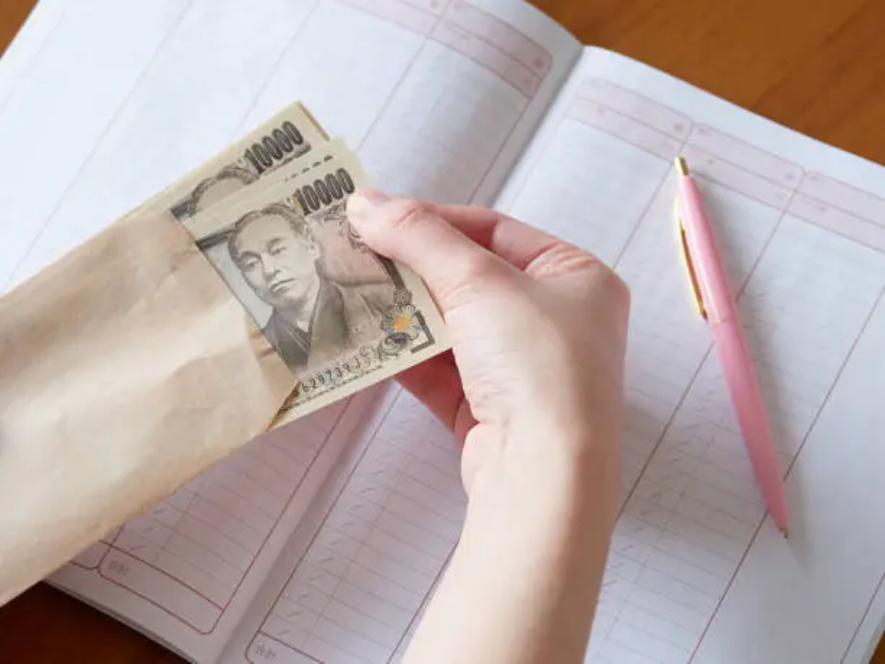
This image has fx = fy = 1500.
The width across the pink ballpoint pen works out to 1.0 cm.
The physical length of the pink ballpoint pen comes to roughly 13.4 cm.
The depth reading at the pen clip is 52.6 cm.
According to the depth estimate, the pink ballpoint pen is 51.1 cm from the camera.
